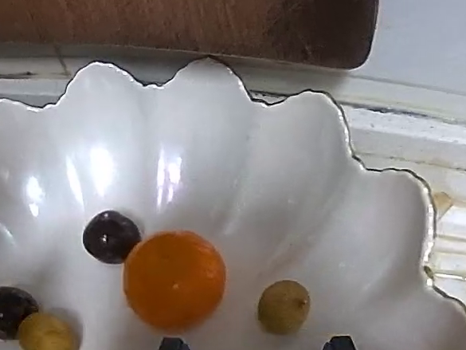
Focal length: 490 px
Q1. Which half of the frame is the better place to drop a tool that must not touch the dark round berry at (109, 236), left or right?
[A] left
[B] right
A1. [B]

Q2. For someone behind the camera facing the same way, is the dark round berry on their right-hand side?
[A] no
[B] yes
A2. [A]

